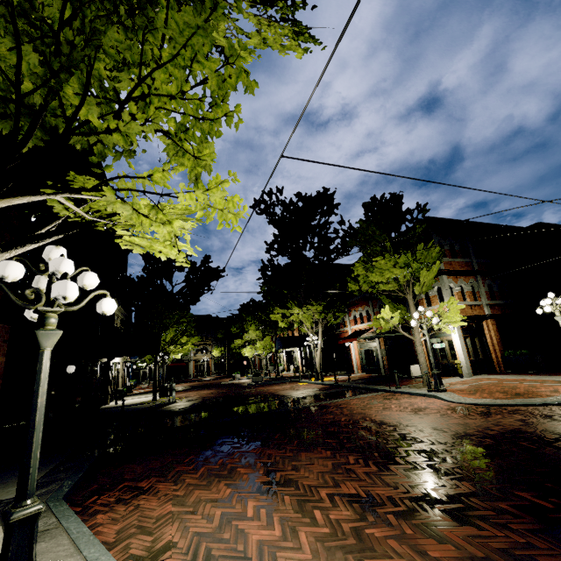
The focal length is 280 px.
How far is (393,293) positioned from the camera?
1536 centimetres

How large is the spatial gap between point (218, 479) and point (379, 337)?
17.4 metres

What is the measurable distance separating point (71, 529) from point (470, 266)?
21.4m

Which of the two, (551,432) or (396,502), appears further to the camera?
(551,432)

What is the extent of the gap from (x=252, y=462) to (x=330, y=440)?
2.18 m

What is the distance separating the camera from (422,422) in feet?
26.6

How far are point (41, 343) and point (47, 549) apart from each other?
2.74m

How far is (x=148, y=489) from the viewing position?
541 cm

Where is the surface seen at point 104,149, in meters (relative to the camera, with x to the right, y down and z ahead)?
(-0.83, -0.62, 1.32)

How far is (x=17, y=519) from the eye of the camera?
2.71m

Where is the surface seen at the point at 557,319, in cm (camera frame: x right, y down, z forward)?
(1215, 171, 1229)

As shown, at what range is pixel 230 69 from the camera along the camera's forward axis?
4.67 feet

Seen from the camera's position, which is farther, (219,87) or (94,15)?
(219,87)

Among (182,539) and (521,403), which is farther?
(521,403)

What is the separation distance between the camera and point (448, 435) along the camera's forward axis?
686cm

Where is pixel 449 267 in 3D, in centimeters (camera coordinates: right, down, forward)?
(1055, -79, 1753)

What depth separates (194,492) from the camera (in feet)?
16.8

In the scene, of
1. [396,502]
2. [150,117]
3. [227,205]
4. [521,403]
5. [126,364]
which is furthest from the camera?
[126,364]

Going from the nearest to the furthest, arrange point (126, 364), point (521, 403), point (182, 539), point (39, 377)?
1. point (39, 377)
2. point (182, 539)
3. point (521, 403)
4. point (126, 364)

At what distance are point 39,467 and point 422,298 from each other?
768 inches

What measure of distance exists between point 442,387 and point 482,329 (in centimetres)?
800

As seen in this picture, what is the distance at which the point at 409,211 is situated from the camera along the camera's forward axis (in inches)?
643

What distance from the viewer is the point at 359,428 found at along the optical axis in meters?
8.18
